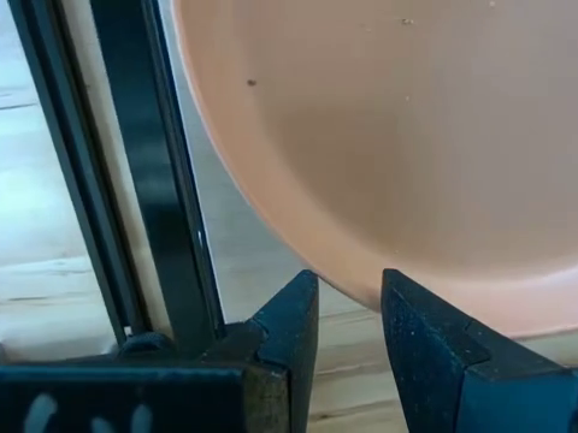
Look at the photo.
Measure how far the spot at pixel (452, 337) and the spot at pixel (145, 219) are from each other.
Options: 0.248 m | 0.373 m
0.248 m
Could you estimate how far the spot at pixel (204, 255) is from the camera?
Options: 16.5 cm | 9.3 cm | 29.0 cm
29.0 cm
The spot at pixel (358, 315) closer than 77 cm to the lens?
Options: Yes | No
Yes
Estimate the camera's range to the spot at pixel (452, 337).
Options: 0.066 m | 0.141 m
0.066 m
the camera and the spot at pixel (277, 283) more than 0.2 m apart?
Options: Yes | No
Yes
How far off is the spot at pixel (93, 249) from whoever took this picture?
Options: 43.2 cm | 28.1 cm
28.1 cm
